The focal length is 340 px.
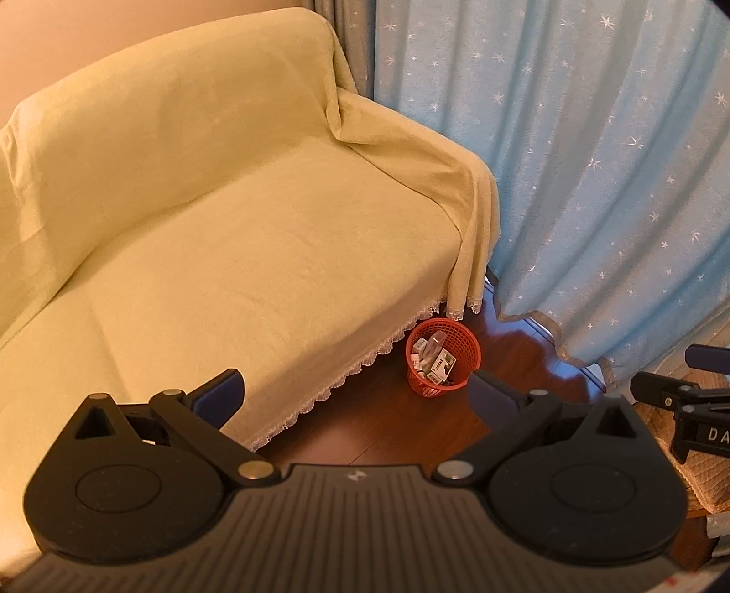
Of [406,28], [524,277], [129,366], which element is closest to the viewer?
[129,366]

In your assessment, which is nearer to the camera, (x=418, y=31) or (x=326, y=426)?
(x=418, y=31)

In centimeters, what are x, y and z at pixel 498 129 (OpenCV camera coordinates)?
(30.7, -36.9, 65.4)

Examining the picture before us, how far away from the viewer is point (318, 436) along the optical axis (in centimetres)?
78.6

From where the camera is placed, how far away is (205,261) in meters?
0.624

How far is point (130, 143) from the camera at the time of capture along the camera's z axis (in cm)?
53.2

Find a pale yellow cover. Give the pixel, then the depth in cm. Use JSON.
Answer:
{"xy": [227, 219], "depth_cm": 69.1}

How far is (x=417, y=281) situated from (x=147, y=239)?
599 millimetres

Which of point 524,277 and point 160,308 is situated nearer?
point 160,308

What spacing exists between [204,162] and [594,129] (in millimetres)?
825

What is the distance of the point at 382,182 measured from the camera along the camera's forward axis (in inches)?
31.27

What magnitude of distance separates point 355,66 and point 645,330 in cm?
99.2

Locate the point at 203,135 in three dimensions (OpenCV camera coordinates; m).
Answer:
(-0.352, -0.354, 0.640)

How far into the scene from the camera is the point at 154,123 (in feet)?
1.785

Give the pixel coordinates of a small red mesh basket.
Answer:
(444,356)

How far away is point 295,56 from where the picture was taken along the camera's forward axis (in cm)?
67.3

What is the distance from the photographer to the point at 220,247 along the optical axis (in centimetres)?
64.6

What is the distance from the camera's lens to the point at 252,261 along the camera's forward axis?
0.632m

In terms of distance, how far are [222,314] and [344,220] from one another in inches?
12.58
